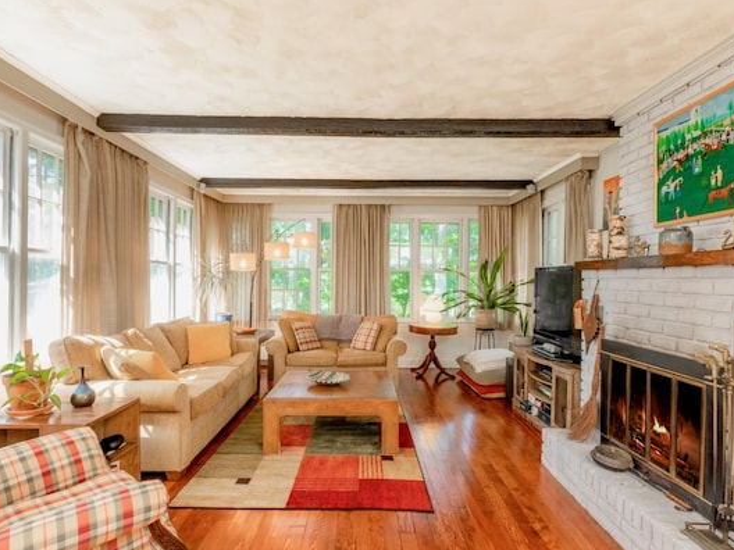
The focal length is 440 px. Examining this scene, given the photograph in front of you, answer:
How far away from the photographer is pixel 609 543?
222 cm

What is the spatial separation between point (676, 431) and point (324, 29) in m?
2.72

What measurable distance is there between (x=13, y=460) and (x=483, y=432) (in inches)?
128

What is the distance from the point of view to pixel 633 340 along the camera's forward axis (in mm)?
2856

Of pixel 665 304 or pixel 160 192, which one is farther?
pixel 160 192

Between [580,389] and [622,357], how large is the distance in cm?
68

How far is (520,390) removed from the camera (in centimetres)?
437

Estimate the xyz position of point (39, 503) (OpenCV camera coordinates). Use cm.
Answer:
(-115, 80, 148)

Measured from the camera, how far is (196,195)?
557cm

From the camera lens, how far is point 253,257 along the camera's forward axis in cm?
566

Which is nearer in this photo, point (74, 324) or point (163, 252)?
point (74, 324)

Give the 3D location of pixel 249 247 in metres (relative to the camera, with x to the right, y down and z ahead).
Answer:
(-1.74, -0.40, 6.43)

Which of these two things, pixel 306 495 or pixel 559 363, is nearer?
pixel 306 495

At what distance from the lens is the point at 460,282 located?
21.8 feet

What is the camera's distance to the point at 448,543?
2158 mm

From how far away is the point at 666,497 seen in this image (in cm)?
227

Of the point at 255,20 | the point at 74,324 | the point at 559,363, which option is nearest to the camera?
the point at 255,20

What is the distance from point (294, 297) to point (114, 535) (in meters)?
5.42

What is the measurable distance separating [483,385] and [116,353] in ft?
12.0

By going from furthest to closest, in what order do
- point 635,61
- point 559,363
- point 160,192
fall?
point 160,192, point 559,363, point 635,61

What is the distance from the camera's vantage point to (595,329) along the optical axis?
10.2ft

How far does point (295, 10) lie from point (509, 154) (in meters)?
2.96

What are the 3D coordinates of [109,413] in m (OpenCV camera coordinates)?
(-1.35, 0.72, 2.24)
